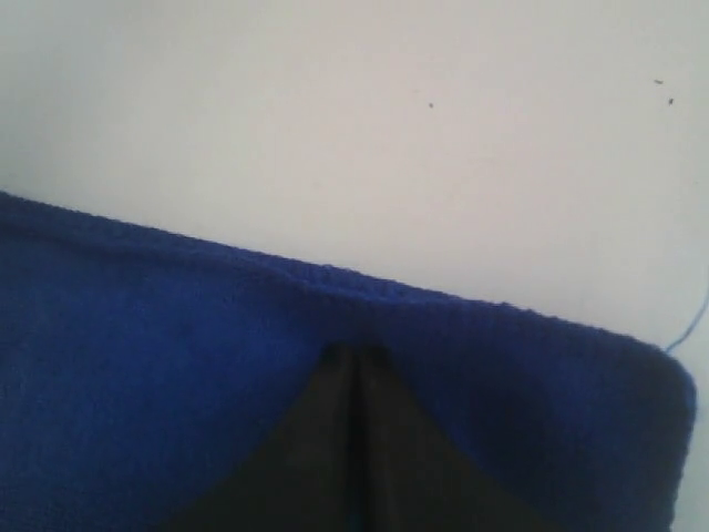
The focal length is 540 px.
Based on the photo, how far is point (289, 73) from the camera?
0.521 feet

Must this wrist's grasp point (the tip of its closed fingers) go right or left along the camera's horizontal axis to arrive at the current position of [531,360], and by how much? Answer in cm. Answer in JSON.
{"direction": "right", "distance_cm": 3.9}

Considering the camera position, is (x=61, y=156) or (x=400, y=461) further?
(x=61, y=156)

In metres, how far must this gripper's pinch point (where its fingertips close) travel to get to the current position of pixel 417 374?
0.01

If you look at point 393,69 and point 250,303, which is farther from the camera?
point 393,69

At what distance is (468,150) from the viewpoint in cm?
14.4

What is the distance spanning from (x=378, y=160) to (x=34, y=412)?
10.3 cm

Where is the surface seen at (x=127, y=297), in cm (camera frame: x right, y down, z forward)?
(-5.6, 1.4, 13.5)

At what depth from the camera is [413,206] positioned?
140 millimetres

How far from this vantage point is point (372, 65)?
6.16 inches

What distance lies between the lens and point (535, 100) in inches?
5.79

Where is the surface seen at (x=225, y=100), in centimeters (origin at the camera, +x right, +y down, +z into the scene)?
(-3.7, -4.1, 15.8)

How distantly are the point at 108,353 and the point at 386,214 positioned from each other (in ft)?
0.25

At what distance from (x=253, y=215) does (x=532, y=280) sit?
72mm

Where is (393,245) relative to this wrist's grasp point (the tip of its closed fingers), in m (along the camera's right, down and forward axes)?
(0.011, -0.031, 0.017)

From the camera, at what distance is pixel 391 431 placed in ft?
0.27

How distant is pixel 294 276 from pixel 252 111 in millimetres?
53

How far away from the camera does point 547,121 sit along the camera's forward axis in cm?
14.4

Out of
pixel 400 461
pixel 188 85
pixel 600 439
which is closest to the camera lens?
pixel 400 461

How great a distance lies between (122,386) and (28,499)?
0.100 ft

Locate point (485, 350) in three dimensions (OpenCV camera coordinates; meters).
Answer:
(0.029, 0.024, 0.121)

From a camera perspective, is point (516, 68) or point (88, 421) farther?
point (516, 68)

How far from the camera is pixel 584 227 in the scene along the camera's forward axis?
0.13 metres

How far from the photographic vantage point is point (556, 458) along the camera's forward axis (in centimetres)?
11.4

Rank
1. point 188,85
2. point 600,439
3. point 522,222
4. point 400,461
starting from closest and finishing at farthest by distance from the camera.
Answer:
1. point 400,461
2. point 600,439
3. point 522,222
4. point 188,85

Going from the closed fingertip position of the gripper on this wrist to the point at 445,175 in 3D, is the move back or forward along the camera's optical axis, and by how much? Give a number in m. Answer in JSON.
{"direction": "forward", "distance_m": 0.022}

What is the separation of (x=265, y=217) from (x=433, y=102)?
56 millimetres
